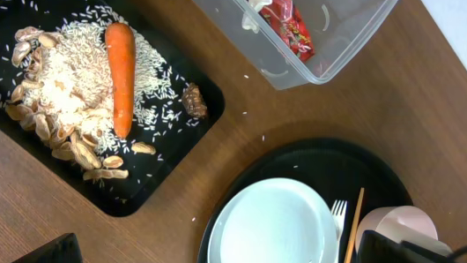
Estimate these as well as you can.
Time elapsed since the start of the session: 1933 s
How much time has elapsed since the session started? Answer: 1933 s
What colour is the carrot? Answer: The carrot is orange.
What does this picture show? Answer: It shows a wooden table with a tray holding rice, a carrot and peanuts, a clear plastic container with red packets in it, and a round tray with a plate, a fork and a cup.
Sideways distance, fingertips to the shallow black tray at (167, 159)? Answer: Left by 6.7 centimetres.
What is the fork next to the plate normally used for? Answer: It is normally used for picking up food and eating it.
